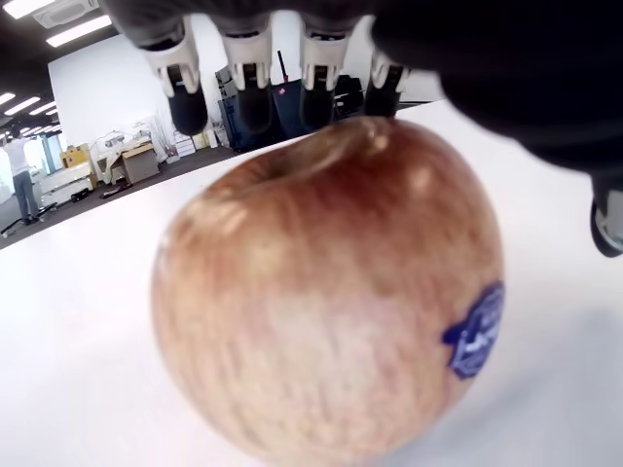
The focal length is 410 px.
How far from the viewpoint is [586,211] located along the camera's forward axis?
0.170m

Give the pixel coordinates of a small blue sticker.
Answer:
(476, 331)

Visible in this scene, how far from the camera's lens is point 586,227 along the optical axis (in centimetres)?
15.6
